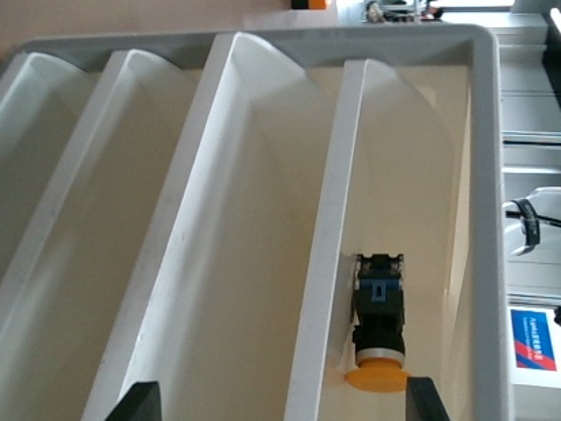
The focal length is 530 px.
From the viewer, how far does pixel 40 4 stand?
0.358 meters

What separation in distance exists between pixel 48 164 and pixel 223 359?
0.550 feet

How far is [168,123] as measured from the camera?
311 millimetres

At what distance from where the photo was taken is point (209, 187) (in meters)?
0.245

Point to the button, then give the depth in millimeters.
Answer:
(376, 331), 271 millimeters

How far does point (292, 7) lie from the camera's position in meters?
0.951

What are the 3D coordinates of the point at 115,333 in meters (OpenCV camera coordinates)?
(-0.061, 0.045, 0.201)

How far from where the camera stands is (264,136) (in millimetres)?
302

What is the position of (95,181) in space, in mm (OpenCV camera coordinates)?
(-91, -14, 268)

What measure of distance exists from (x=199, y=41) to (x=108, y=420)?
0.215m

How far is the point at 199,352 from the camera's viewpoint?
23.2cm

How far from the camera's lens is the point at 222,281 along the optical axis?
25.4 cm

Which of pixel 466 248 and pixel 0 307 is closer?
pixel 466 248

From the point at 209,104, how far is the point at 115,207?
2.84 inches

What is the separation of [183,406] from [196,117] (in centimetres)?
12.6

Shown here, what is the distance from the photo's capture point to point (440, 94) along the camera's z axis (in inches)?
10.97

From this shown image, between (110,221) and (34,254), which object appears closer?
(34,254)

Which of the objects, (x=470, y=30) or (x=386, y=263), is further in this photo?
(x=386, y=263)
